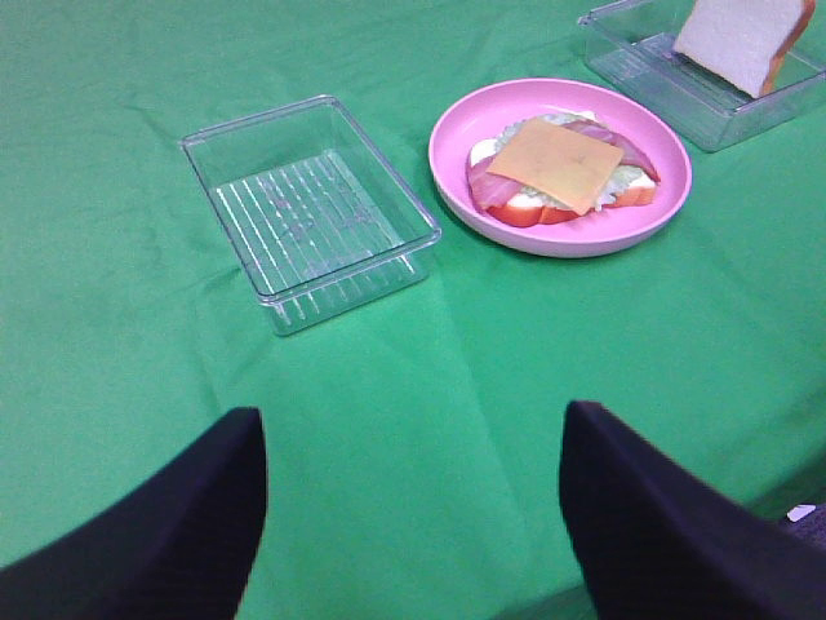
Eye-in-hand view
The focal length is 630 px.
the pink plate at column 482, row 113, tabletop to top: 3.0 centimetres.
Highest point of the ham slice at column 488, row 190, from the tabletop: 3.0 centimetres.
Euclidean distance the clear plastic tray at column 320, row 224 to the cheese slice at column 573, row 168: 20.5 centimetres.
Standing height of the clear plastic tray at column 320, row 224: 4.9 centimetres.
